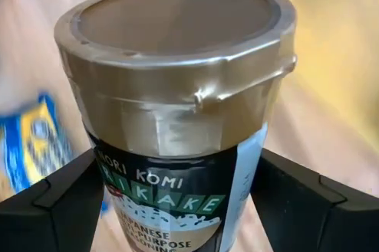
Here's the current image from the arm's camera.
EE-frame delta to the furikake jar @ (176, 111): left: 0 in, up: 2 in and back: 2 in
